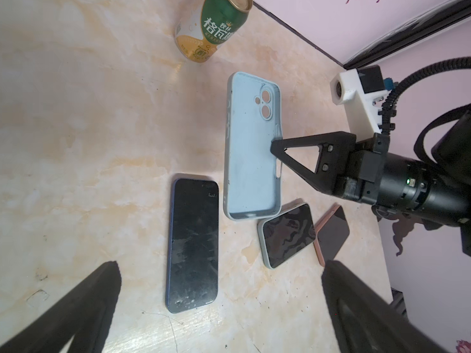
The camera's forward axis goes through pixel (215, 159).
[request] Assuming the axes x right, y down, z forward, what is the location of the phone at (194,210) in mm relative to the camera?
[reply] (-34, 72, 285)
